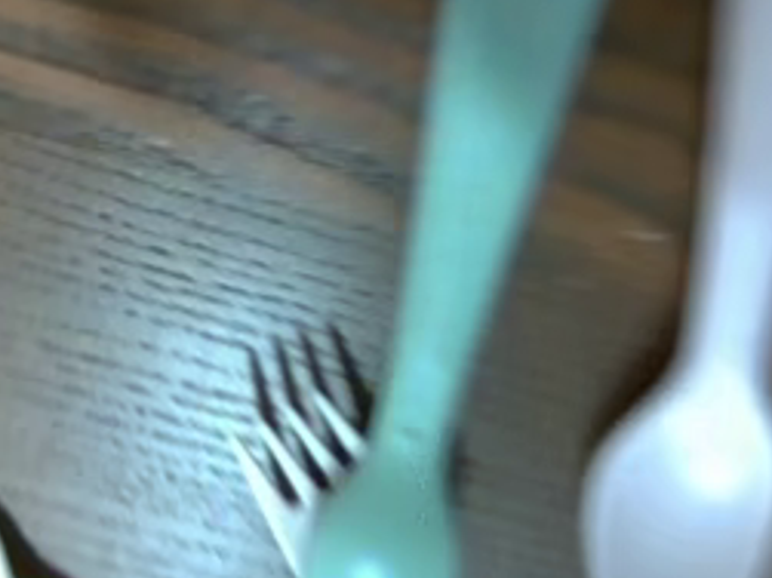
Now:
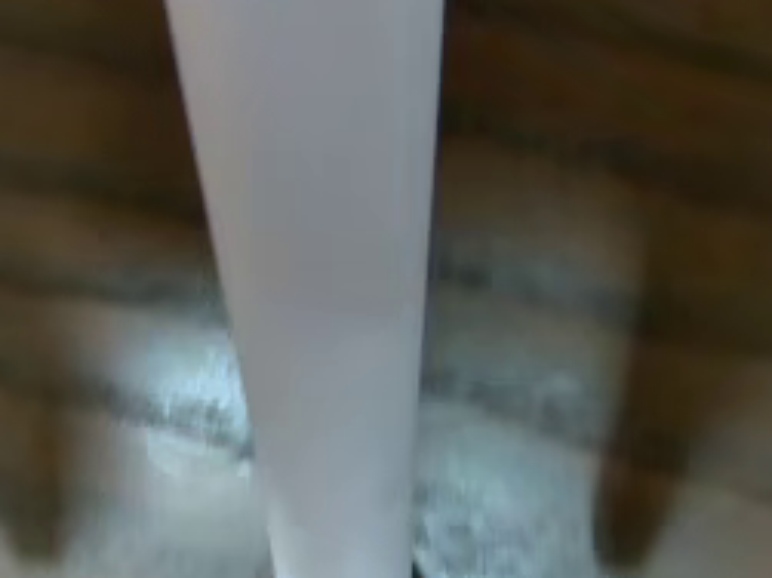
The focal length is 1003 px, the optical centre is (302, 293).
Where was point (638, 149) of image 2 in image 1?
out of view
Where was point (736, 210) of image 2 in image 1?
out of view
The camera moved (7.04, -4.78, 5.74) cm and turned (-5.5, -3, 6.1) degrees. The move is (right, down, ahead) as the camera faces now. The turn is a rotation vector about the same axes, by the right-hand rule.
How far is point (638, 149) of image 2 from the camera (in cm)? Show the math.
Same point in image 1: out of view, so can't triangulate
Depth ≈ 8.3 cm
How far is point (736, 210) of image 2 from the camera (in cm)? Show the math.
Same point in image 1: out of view, so can't triangulate
Depth ≈ 8.5 cm
